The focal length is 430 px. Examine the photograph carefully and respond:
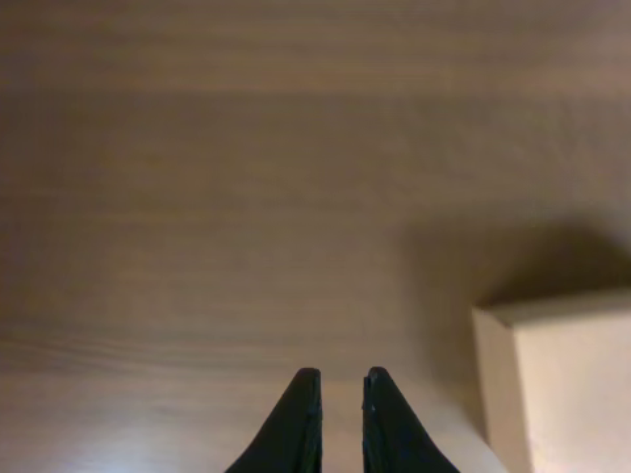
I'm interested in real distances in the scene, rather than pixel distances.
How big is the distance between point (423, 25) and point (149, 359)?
16.94 inches

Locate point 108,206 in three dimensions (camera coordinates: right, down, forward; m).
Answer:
(-0.205, -0.029, 0.440)

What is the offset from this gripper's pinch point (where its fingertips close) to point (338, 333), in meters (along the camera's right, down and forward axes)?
(0.016, 0.059, 0.315)

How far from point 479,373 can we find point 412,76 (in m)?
0.300

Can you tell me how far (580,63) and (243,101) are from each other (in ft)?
1.125

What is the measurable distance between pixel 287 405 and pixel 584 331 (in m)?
0.302

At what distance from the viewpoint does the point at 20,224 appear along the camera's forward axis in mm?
446

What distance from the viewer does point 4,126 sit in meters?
0.456

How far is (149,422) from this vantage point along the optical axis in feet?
1.375

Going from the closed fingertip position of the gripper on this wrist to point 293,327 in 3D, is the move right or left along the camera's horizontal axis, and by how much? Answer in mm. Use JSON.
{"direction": "left", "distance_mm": 26}

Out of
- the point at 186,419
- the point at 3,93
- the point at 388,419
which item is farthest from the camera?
the point at 3,93

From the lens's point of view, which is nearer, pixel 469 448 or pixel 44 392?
pixel 469 448

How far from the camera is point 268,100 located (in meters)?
0.434

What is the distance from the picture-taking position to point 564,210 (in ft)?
1.315

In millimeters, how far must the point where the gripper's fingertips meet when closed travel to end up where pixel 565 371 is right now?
274

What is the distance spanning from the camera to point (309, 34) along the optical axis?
43.6cm

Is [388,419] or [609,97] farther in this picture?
[609,97]

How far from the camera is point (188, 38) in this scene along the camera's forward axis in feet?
1.466

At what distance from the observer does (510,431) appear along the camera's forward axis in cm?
33.1

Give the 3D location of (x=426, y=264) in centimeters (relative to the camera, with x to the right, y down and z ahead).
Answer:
(10.8, 2.7, 40.8)

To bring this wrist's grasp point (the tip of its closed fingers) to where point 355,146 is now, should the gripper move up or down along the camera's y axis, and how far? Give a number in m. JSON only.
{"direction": "up", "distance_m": 0.123}

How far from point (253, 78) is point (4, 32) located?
0.265 m

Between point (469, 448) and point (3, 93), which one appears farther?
point (3, 93)

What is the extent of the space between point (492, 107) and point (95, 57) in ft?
1.339

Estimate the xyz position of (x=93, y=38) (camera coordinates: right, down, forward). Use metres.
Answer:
(-0.228, -0.204, 0.455)

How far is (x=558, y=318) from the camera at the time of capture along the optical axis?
1.022 feet

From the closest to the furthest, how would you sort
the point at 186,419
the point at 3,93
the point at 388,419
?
1. the point at 388,419
2. the point at 186,419
3. the point at 3,93
